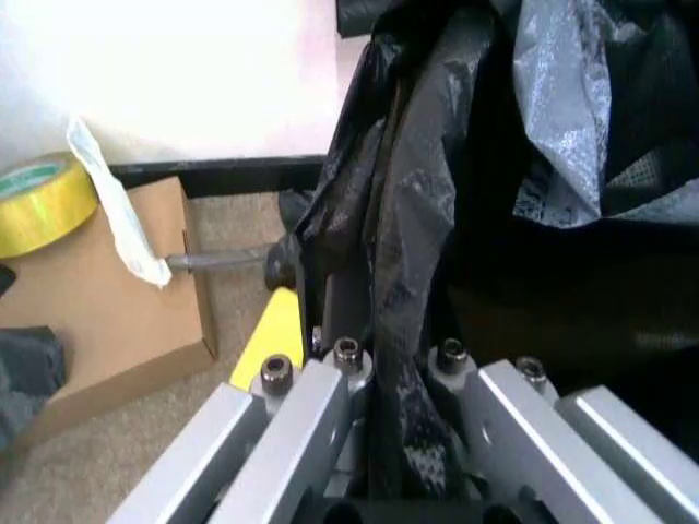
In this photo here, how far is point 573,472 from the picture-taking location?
60mm

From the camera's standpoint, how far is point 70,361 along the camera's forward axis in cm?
33.3

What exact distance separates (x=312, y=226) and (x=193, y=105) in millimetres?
357

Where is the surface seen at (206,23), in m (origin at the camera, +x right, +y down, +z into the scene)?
(-0.146, -0.187, 0.363)

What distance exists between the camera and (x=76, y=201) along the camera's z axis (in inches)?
15.59

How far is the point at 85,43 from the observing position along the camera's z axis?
13.89 inches

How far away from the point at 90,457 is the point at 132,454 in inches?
1.57

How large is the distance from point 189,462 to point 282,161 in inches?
17.78

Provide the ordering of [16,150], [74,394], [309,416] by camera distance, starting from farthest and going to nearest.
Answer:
[16,150]
[74,394]
[309,416]

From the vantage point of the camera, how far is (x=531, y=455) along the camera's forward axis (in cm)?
6.8

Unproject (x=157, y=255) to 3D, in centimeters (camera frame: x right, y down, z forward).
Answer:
(-22.1, -0.7, 40.8)

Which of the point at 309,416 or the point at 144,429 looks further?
the point at 144,429

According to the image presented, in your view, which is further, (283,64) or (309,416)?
(283,64)

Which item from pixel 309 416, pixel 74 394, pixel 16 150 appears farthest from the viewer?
pixel 16 150

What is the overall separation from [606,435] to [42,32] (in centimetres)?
48.3

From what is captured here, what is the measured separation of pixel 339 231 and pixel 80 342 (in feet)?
1.10

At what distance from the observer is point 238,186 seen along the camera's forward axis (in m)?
0.51

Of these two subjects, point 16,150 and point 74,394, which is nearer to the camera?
point 74,394

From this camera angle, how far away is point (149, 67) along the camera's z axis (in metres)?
0.38

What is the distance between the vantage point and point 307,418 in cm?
7.2

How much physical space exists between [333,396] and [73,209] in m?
0.44

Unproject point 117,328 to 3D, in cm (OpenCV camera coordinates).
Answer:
(-23.0, 4.8, 35.0)

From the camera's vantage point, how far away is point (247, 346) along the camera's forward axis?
386 millimetres
